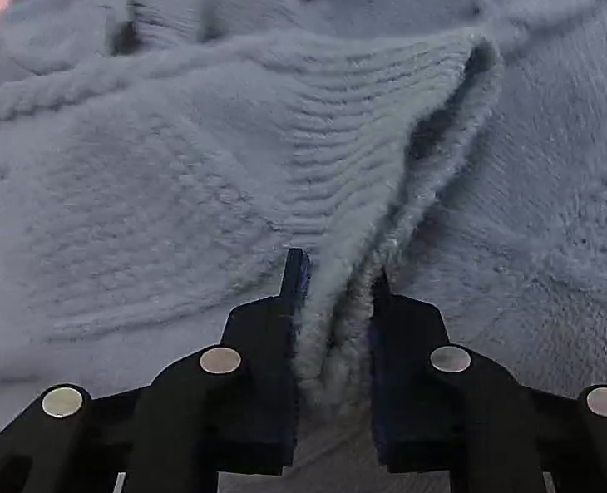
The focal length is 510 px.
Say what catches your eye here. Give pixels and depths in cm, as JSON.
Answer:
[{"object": "sweater", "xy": [376, 121], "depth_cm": 13.0}]

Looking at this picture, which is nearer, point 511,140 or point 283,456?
point 283,456

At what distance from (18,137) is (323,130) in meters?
0.159

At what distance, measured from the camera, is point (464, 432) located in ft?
0.224

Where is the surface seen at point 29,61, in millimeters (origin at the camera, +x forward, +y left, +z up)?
(242, 155, 95)

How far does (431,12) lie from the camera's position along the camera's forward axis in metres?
0.153

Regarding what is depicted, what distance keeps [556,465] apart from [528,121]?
8.7 cm

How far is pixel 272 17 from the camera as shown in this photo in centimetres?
16.7

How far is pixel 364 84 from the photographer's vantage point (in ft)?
0.440

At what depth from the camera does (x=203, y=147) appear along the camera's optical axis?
15.1 centimetres

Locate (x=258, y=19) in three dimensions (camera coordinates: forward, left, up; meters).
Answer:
(0.168, 0.017, 0.080)

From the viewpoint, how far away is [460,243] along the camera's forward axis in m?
0.125

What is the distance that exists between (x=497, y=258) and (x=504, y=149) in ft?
0.094

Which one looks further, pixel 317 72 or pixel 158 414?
pixel 317 72

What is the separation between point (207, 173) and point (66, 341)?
0.084 metres

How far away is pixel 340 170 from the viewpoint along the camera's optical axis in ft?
0.434

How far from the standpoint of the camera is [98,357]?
164 millimetres

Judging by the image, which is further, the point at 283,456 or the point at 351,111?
the point at 351,111
